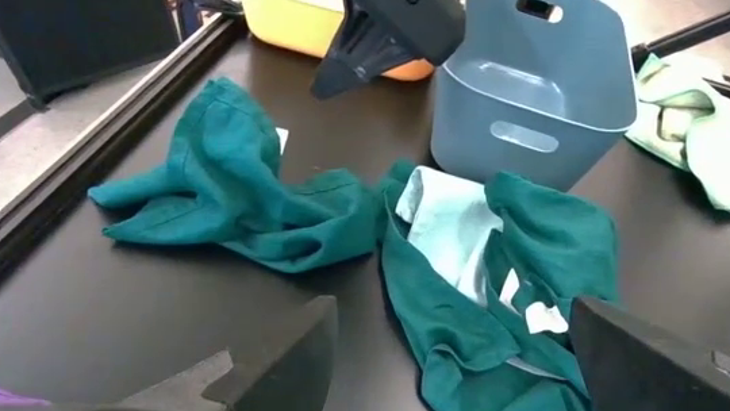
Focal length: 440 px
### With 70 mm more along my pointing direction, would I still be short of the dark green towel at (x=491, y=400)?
yes

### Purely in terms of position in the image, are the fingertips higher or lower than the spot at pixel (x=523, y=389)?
higher

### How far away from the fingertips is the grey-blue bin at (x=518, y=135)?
303 mm

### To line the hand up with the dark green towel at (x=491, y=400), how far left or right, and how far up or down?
right by 44 mm, down by 163 mm

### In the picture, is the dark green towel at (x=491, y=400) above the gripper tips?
no

